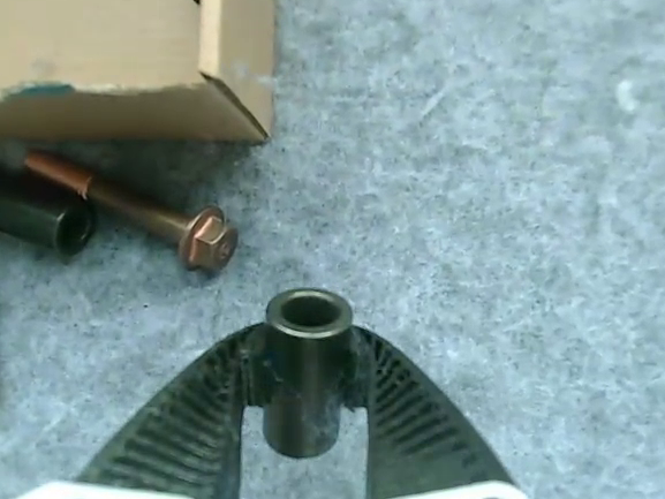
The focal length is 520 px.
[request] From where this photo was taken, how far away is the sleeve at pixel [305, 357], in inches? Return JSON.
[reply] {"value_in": 4.2}
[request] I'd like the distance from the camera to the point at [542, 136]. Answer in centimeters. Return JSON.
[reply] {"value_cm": 15.0}
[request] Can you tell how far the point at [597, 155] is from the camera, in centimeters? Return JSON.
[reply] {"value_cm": 14.8}
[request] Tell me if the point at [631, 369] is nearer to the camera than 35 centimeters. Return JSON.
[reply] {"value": true}
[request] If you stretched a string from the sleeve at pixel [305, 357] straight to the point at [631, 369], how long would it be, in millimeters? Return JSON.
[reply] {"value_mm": 96}
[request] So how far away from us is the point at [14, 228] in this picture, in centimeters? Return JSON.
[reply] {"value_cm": 15.9}
